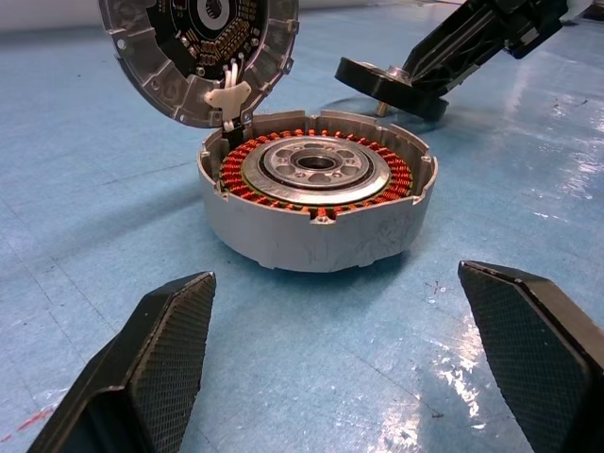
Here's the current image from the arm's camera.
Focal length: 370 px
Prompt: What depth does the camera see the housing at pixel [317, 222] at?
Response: About 10.7 cm

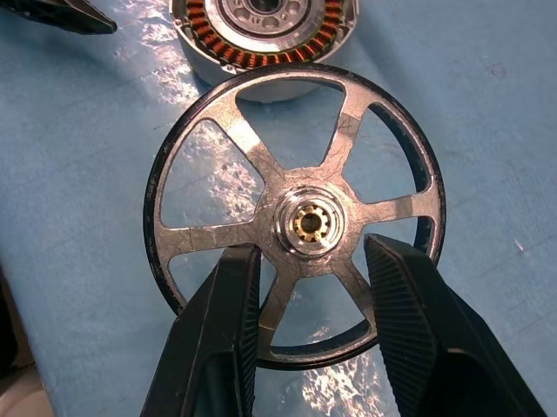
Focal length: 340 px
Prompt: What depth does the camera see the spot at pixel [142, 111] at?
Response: About 19.7 cm

